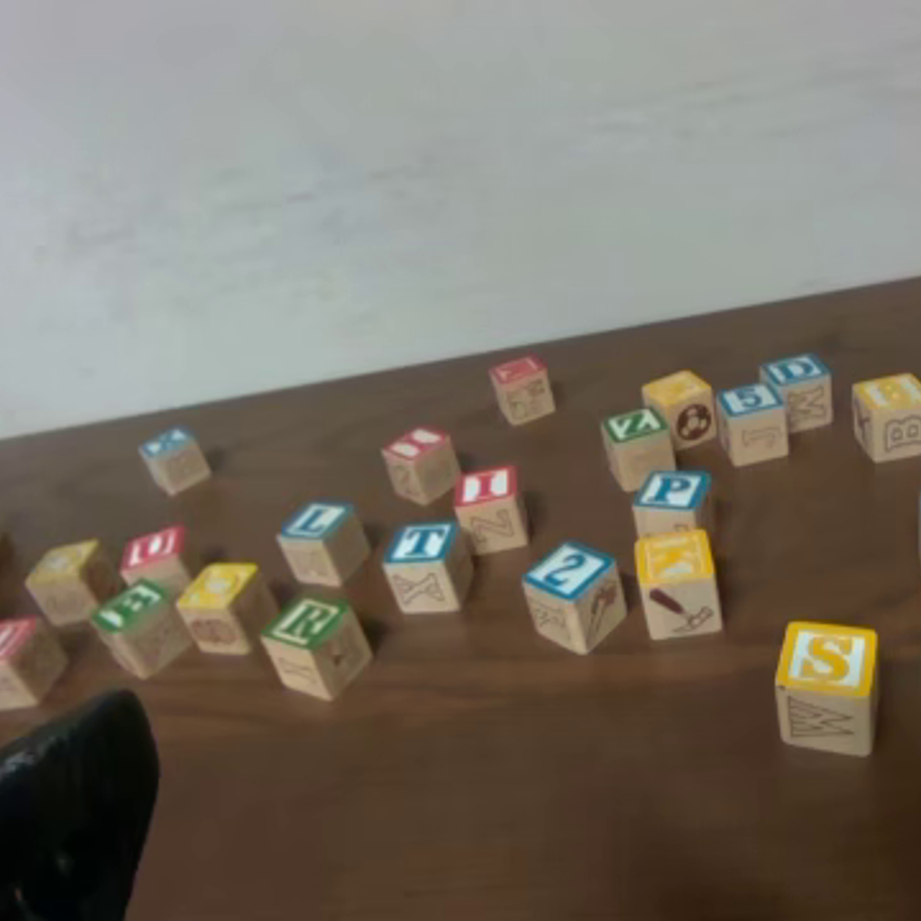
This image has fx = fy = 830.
Relative to the block located at (x=827, y=689), is the camera's pointing error a rightward one?
no
A card covers exactly one half of the image, right or left. Which half must it be if the block located at (x=827, y=689) is showing?
left
Pulled directly away from the camera, would the red-faced cube located at (x=492, y=512) lead the way ahead of the block located at (x=827, y=689)?
yes
